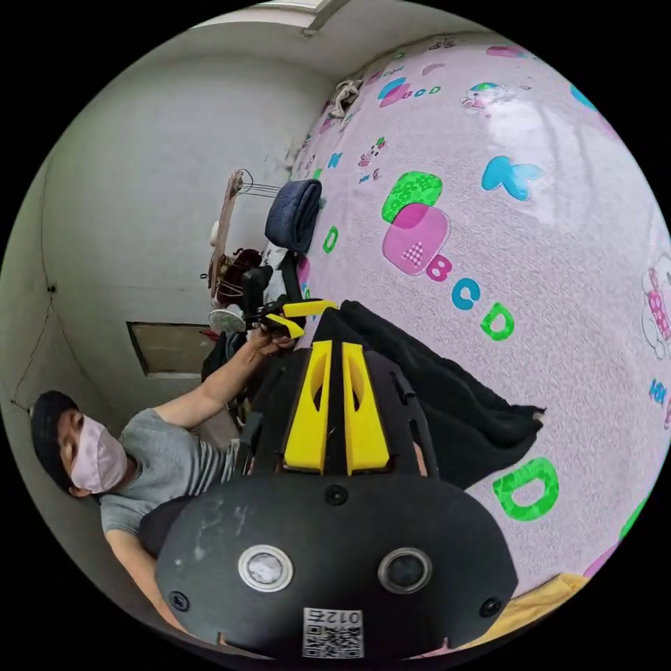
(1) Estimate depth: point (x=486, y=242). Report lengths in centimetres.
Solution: It's roughly 43.5 cm from the lens.
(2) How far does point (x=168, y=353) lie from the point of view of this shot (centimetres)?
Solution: The depth is 395.1 cm.
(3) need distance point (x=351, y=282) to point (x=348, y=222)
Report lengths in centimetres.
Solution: Looks like 40.4 cm.
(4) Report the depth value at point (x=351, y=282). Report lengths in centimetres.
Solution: Around 99.6 cm.
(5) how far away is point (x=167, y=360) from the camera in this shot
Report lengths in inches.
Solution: I'd estimate 160.9 in.
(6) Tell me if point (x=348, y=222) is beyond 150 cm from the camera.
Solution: No.
